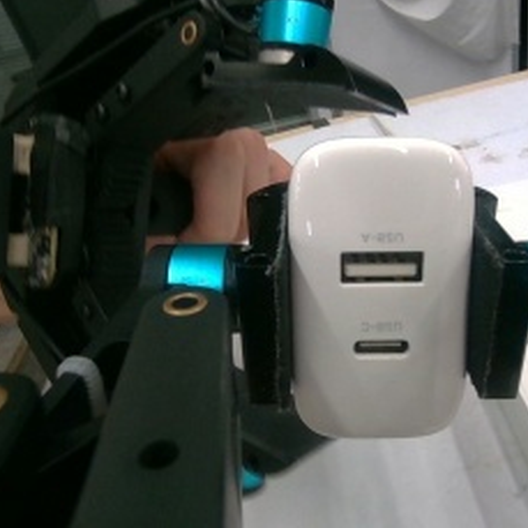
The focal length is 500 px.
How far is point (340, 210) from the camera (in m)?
0.093
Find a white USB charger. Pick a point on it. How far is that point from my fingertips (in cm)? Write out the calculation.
Where the fingertips would meet: at (366, 279), depth ≈ 11.2 cm
White USB charger: at (381, 287), depth ≈ 9.4 cm
Forward = object depth - fingertip depth = 9.4 - 11.2 = -1.8 cm
Right of the fingertips ≈ 0.1 cm
Down from the fingertips ≈ 0.0 cm
Total distance = √(forward² + right² + down²) = √((-1.8)² + 0.1² + 0.0²) = 1.8 cm
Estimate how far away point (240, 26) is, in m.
0.121
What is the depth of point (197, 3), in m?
0.124
